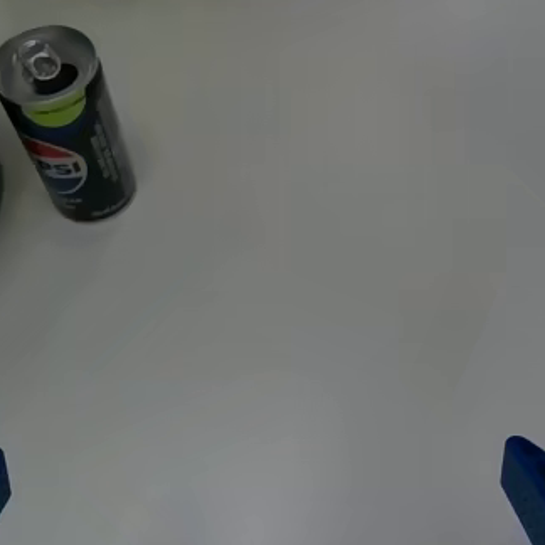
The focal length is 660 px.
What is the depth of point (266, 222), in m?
0.395
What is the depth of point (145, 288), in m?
0.377
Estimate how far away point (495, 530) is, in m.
0.316
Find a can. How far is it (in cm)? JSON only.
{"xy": [58, 95], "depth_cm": 30.9}
